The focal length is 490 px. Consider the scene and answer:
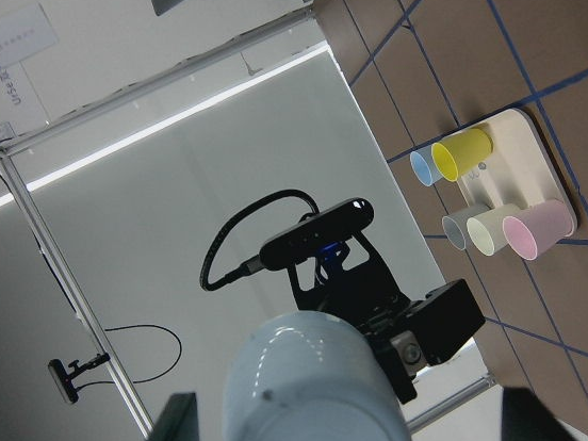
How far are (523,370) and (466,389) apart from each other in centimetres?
32.3

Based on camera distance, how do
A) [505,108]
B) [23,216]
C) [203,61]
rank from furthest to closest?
[203,61] > [23,216] > [505,108]

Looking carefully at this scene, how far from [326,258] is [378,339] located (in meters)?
0.082

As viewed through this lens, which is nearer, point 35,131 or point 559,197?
point 559,197

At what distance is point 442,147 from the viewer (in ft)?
2.832

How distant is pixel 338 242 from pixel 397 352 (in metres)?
0.099

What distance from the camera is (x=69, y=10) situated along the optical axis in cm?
248.3

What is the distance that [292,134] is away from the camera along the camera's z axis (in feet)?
7.726

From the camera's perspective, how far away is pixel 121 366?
4.459 ft

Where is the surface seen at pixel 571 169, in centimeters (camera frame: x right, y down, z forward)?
(40.2, -7.3, 70.4)

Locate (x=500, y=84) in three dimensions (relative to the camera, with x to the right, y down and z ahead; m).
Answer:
(0.319, -0.211, 0.759)

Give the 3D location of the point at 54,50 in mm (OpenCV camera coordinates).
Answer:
(-1183, -842, 2488)

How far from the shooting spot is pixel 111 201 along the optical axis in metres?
2.287

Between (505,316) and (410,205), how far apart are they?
396 millimetres

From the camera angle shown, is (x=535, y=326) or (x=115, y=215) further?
(x=115, y=215)

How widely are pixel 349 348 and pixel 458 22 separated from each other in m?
0.727

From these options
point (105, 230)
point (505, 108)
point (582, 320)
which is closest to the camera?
point (505, 108)

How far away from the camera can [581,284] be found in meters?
0.817

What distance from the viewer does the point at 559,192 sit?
0.742 metres

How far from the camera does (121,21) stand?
98.41 inches

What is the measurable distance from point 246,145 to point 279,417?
2.228 meters

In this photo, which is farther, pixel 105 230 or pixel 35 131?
pixel 105 230

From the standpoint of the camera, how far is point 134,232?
2296 millimetres
